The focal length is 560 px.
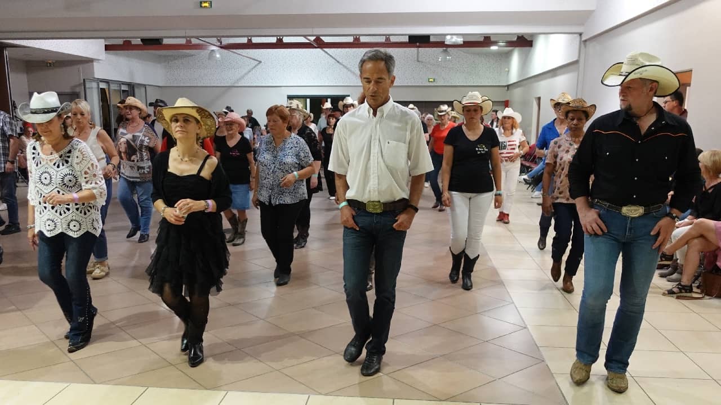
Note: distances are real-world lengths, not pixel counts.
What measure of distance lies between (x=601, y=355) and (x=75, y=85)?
1618 cm

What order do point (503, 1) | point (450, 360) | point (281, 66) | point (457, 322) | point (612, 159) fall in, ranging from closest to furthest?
point (612, 159)
point (450, 360)
point (457, 322)
point (503, 1)
point (281, 66)

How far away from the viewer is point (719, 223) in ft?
15.4

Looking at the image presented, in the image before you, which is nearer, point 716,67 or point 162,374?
point 162,374

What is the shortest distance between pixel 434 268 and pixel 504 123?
3.40 metres

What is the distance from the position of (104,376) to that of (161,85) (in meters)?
19.2

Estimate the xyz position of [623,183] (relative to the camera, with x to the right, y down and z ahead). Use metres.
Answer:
(1.33, -0.10, 2.81)

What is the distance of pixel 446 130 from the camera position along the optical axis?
29.6 ft

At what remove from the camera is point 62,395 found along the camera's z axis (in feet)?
9.84

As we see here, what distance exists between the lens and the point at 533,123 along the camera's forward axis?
15.3 meters

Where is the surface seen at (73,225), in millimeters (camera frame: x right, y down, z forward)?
(-1783, 142, 3453)

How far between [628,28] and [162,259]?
7.36 m

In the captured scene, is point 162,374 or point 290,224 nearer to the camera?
point 162,374

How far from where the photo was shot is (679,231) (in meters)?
5.06

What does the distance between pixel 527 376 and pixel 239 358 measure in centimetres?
173

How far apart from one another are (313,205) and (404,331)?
20.7ft

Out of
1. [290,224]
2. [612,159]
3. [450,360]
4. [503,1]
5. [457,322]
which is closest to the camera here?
[612,159]

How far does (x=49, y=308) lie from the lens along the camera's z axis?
442 cm

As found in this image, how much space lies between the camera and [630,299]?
118 inches

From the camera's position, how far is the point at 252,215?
30.0 feet

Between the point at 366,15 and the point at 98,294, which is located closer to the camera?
the point at 98,294

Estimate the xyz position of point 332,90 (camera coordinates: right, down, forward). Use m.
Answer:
(-1.05, -4.15, 20.50)

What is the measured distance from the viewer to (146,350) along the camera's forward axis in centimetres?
357
